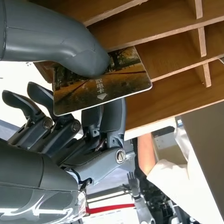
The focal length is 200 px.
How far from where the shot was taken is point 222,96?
0.153 meters

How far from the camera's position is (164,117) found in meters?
0.163

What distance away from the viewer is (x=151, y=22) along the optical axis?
0.125 metres

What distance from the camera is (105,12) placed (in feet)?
0.350

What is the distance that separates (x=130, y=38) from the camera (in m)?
0.124

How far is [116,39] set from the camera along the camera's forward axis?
0.125m

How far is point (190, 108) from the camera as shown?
158 mm

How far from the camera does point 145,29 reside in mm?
124

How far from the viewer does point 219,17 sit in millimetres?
118
